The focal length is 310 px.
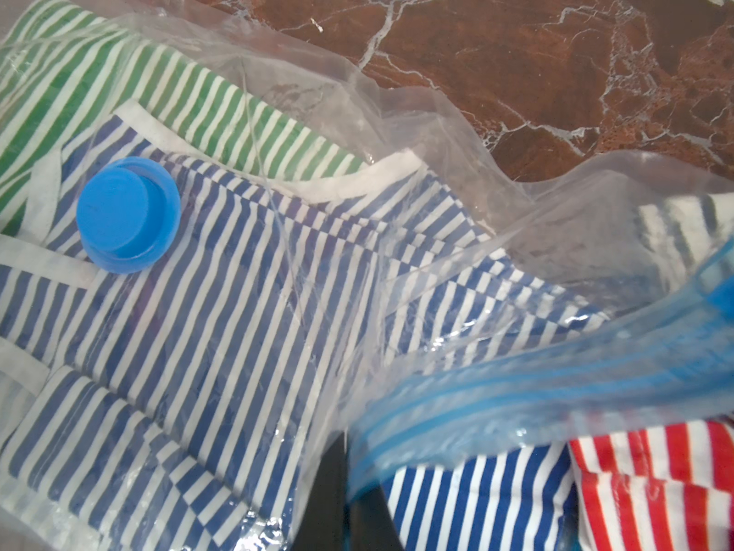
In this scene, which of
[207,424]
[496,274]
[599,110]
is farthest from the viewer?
[599,110]

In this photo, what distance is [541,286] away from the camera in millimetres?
162

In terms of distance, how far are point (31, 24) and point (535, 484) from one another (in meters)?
0.359

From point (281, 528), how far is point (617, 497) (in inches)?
5.75

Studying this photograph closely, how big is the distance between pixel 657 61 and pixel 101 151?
0.345 m

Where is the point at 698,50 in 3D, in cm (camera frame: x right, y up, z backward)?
(22.1, 14.1, -22.2)

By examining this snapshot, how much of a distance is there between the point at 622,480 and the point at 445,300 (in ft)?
0.343

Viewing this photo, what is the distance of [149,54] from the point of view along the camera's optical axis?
168 millimetres

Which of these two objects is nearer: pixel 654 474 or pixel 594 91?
pixel 654 474

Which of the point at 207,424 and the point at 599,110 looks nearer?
the point at 207,424

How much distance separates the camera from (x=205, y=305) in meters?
0.142

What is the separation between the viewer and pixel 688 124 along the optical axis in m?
0.209

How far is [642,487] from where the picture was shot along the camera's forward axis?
145 mm

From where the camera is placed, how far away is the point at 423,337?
147mm

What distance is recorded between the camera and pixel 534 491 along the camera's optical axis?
0.143m

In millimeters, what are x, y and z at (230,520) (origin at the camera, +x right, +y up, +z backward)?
(-58, -96, -126)

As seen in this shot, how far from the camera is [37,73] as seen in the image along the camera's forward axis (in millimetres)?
157
